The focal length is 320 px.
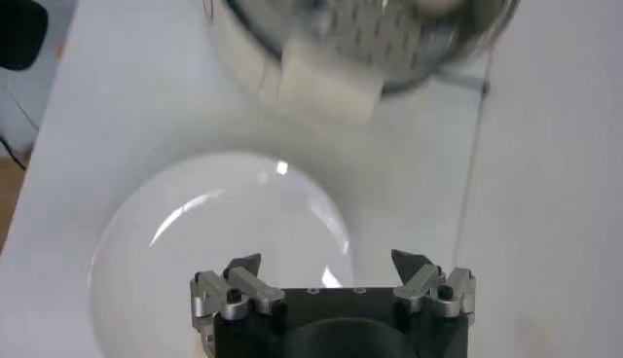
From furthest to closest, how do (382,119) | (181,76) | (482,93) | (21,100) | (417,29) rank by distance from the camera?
(21,100) → (482,93) → (382,119) → (181,76) → (417,29)

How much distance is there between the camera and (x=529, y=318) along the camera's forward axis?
49.7cm

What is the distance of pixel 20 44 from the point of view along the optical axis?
732mm

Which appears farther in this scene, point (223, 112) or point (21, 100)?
point (21, 100)

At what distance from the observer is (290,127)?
436mm

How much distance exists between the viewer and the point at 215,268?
0.394 meters

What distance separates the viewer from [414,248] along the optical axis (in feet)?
1.636

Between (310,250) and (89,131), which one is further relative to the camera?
(310,250)

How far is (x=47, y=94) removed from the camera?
76.0 cm

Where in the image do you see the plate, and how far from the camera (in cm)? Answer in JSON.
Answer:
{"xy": [147, 281], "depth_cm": 36.8}

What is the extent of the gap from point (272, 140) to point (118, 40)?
211 mm

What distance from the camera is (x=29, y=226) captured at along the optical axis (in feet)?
1.101

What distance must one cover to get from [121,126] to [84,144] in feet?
0.139

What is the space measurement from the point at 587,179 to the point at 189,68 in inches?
27.35

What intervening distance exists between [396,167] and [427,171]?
2.26 inches

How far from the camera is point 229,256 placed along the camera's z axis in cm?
40.0

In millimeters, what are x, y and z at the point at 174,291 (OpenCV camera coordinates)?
(-165, 126, 378)

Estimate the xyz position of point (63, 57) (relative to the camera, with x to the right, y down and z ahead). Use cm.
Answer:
(-27.7, -14.1, 35.1)
